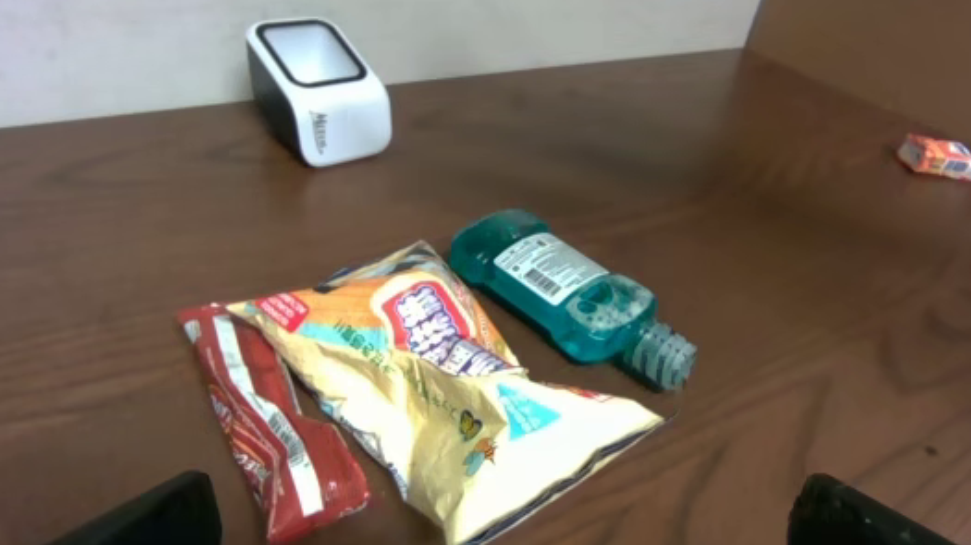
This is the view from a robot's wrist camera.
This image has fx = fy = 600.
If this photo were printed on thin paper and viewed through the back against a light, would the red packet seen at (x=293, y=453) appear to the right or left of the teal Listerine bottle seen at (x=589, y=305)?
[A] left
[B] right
[B]
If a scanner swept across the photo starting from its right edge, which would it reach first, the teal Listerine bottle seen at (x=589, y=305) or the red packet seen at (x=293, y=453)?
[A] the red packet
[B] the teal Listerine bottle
[B]
